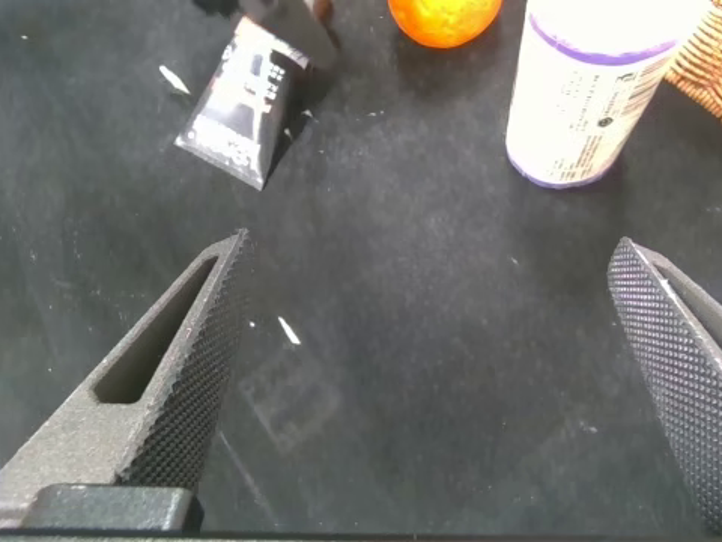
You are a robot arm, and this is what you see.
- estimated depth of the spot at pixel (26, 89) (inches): 15
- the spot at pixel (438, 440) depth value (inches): 10
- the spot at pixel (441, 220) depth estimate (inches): 11
